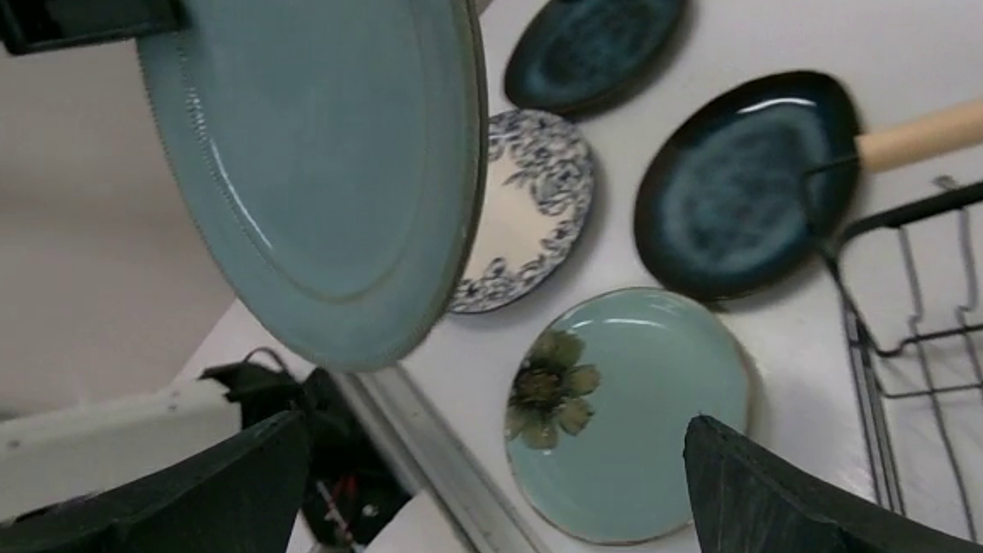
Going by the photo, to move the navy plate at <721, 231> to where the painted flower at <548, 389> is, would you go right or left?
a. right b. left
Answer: b
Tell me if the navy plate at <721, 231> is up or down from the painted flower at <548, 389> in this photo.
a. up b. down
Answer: a
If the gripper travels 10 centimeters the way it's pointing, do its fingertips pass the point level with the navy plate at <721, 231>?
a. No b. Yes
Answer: a
